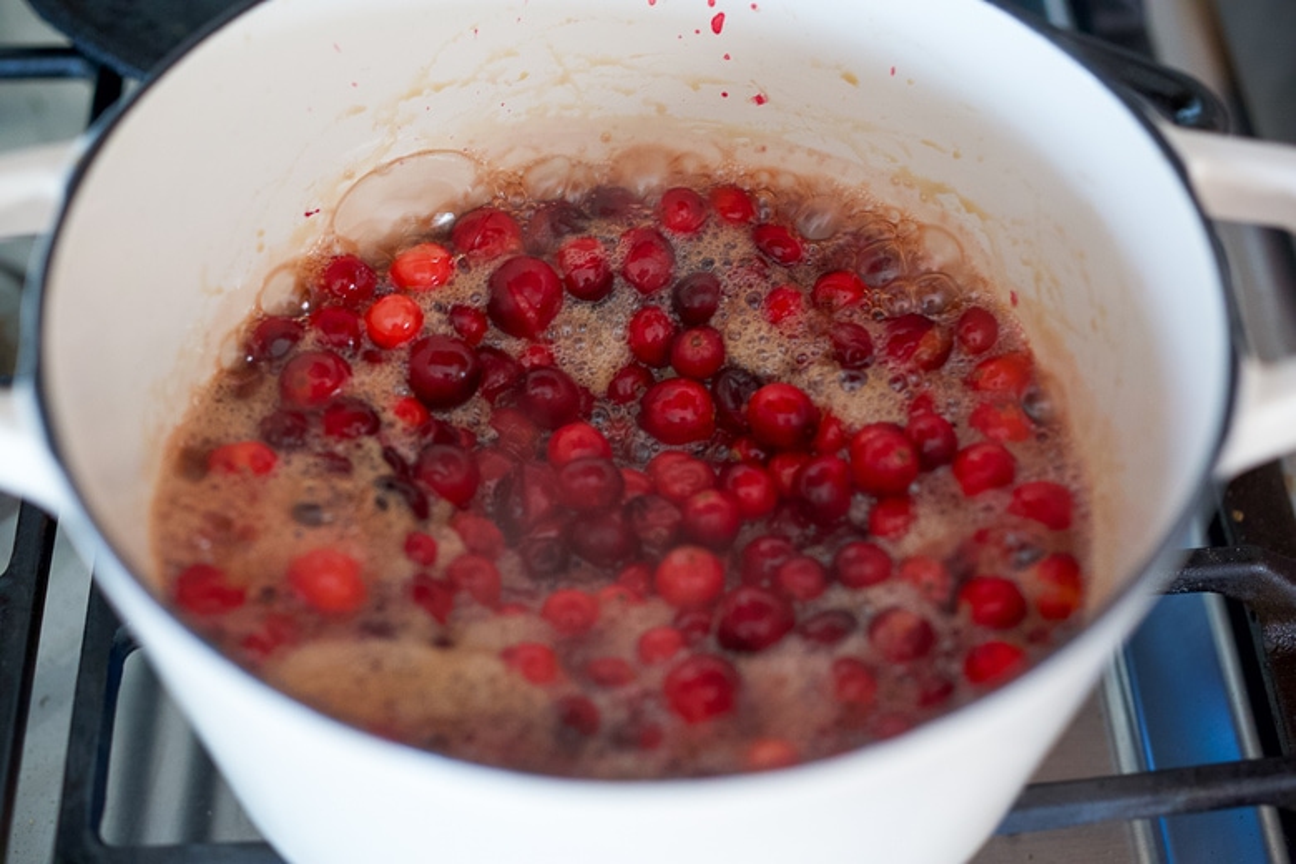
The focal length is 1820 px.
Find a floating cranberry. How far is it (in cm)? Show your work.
Location: (524, 296)
Edges: (519, 338), (529, 258)
Size in the image = √((529 − 519)² + (338 − 258)²) = 81 px
True size ≈ 1.8 cm
Depth = focal length × true size / size in the image = 1820 × 1.8 / 81 = 40.4 cm
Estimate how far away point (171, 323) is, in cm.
37.4
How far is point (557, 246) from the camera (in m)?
0.43
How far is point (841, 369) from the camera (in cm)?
40.5
